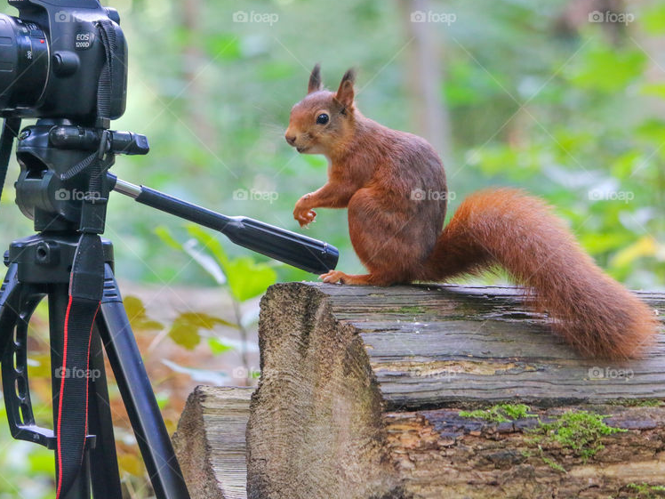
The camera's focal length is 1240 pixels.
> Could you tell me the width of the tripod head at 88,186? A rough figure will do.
8 cm
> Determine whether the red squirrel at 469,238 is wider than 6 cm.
yes
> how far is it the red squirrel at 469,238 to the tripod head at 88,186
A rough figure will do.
32 cm
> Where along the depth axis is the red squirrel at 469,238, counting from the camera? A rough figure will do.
102 cm
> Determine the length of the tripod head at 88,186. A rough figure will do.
27 cm
